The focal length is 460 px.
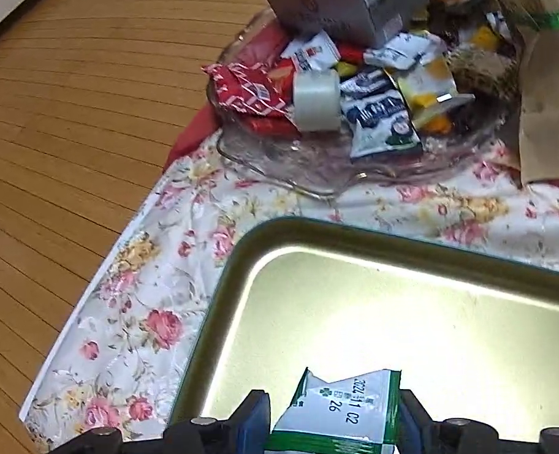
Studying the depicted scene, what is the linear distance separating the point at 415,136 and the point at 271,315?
159 millimetres

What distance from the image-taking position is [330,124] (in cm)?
32.3

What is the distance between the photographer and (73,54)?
1.114 metres

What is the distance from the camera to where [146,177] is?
0.790 metres

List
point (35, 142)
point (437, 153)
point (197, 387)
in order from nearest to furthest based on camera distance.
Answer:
point (197, 387)
point (437, 153)
point (35, 142)

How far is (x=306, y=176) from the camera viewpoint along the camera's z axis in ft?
0.991

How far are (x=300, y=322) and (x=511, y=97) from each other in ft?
0.738

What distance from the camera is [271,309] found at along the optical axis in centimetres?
28.3

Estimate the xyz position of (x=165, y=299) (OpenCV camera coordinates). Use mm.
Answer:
(-75, 46, 291)

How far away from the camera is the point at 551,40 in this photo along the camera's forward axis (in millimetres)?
236

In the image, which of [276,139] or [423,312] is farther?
[276,139]

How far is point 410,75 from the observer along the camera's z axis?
1.084 ft

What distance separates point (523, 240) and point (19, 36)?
1649mm

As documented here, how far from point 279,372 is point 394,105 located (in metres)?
0.202

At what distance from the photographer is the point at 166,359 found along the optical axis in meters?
0.279

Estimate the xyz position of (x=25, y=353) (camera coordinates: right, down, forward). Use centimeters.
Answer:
(-43.1, 19.2, 65.9)

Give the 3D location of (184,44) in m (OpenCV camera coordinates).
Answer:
(-0.227, -0.430, 0.999)

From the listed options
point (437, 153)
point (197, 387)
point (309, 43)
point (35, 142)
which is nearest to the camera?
point (197, 387)

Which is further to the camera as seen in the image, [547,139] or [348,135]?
[348,135]

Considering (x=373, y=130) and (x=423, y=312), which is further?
(x=373, y=130)

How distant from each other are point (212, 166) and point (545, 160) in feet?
0.802

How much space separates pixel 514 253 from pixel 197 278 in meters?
0.210

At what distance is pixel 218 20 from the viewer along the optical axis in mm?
1031
